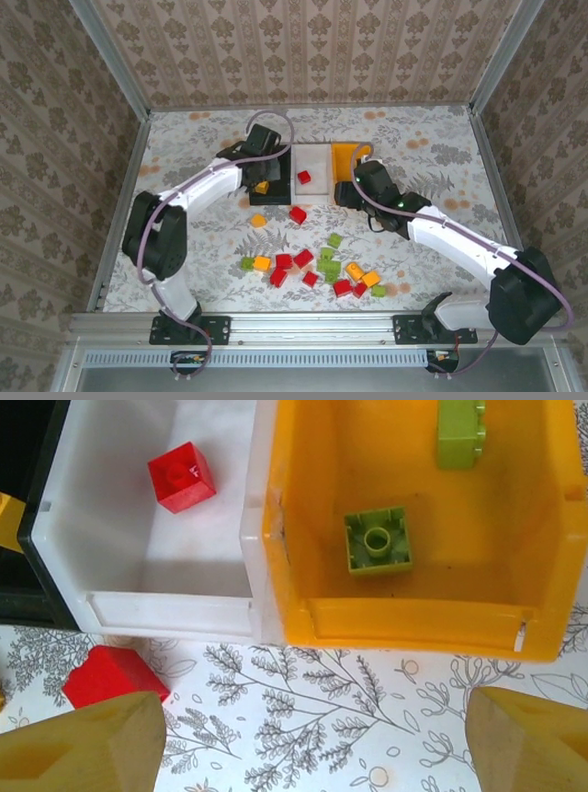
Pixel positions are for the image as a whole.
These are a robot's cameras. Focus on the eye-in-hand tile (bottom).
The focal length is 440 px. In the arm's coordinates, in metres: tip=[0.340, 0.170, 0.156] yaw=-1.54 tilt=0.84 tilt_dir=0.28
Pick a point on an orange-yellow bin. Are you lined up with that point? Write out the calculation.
Orange-yellow bin: at (419, 611)
Spot straight below the gripper: (386, 709)
Offset right in the image ≈ 0.022 m
Offset up in the image ≈ 0.040 m
Image right, in the arm's axes = (cos(yaw), sin(yaw)) = (cos(-1.54), sin(-1.54)) = (0.031, -1.000)
Image up, in the arm's axes = (-sin(yaw), cos(yaw)) = (1.000, 0.031)
Move = offset right · image right + offset up · image up = 0.022 · (0.031, -1.000) + 0.040 · (1.000, 0.031) = (0.041, -0.021) m
Goal = tip + move = (0.340, 0.170) + (0.041, -0.021) = (0.381, 0.149) m
Distance to move = √(0.041² + (-0.021)²) = 0.046 m
Lined up (within 0.02 m)? 0.046 ≥ 0.02, so no
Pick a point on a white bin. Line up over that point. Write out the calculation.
White bin: at (173, 611)
Spot straight below the gripper: (386, 709)
Offset right in the image ≈ -0.100 m
Offset up in the image ≈ 0.048 m
Image right, in the arm's axes = (cos(yaw), sin(yaw)) = (cos(-1.54), sin(-1.54)) = (0.031, -1.000)
Image up, in the arm's axes = (-sin(yaw), cos(yaw)) = (1.000, 0.031)
Move = offset right · image right + offset up · image up = -0.100 · (0.031, -1.000) + 0.048 · (1.000, 0.031) = (0.045, 0.101) m
Goal = tip + move = (0.340, 0.170) + (0.045, 0.101) = (0.385, 0.271) m
Distance to move = √(0.045² + 0.101²) = 0.111 m
Lined up before the move (within 0.02 m)? 0.111 ≥ 0.02, so no
